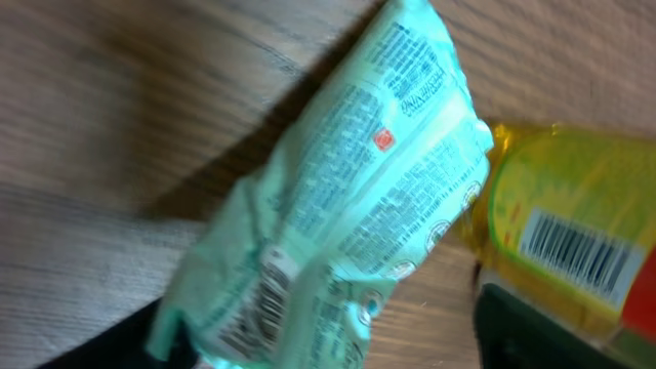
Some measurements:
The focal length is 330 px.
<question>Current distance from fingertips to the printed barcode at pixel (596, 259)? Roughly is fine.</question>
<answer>0.08 m</answer>
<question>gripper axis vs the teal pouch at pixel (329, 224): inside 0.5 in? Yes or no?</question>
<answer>no</answer>
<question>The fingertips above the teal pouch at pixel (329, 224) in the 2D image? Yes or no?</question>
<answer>no</answer>
